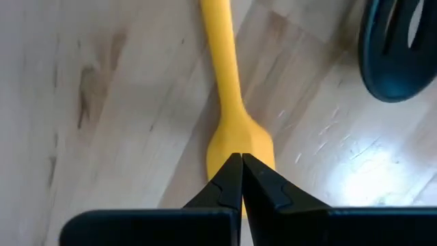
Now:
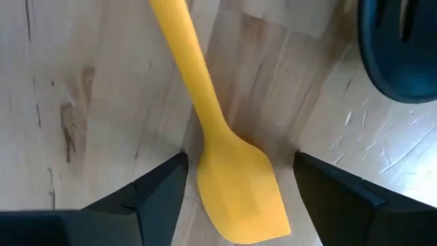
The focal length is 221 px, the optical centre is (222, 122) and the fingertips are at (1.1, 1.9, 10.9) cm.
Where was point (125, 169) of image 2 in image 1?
[138, 141]
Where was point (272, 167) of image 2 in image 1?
[273, 146]
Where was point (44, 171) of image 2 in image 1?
[49, 135]
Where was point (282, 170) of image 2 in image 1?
[281, 149]
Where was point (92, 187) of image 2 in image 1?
[99, 157]
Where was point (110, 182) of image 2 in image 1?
[119, 153]
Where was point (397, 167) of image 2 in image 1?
[363, 155]
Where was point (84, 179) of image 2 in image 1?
[92, 147]
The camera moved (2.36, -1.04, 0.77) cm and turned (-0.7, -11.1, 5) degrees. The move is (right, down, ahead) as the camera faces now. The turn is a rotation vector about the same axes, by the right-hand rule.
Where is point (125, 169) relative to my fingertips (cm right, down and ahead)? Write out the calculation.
Match in image 1: (138, 141)
Lens distortion: small
Corrected for the turn = (138, 141) rotated by (0.7, 11.1, -5) degrees = (186, 142)
Disparity in x = 186 - 125 = 61 px
Pixels from centre = 186 - 222 = -36 px
Depth = (focal length * move right - pixels from centre * move ahead) / disparity = (221 * 2.36 - (-36) * 0.77) / 61 = (521.56 - (-27.72)) / 61 = 549.28 / 61 = 9.0 cm
Right of the camera = (x - centre x) * depth / focal length = (125 - 222) * 9.0 / 221 = -4.0 cm
Down from the camera = (y - centre y) * depth / focal length = (169 - 122) * 9.0 / 221 = 1.9 cm
From the fingertips = (right, down, depth) - fingertips = (-4.0, 1.9, 9.0) - (1.1, 1.9, 10.9) = (-5.1, 0.0, -1.9) cm
Is that point where the fingertips would close? no
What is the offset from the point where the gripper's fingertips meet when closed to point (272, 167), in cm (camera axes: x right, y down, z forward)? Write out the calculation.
Match in image 1: (273, 146)
Lens distortion: small
Corrected for the turn = (273, 146) rotated by (0.7, 11.1, -5) degrees = (323, 138)
Disparity in x = 323 - 272 = 51 px
Pixels from centre = 323 - 222 = 101 px
Depth = (focal length * move right - pixels from centre * move ahead) / disparity = (221 * 2.36 - 101 * 0.77) / 51 = (521.56 - 77.77) / 51 = 443.79 / 51 = 8.7 cm
Right of the camera = (x - centre x) * depth / focal length = (272 - 222) * 8.7 / 221 = 2.0 cm
Down from the camera = (y - centre y) * depth / focal length = (167 - 122) * 8.7 / 221 = 1.8 cm
From the fingertips = (right, down, depth) - fingertips = (2.0, 1.8, 8.7) - (1.1, 1.9, 10.9) = (0.9, -0.1, -2.2) cm
Is that point where the fingertips would close? yes
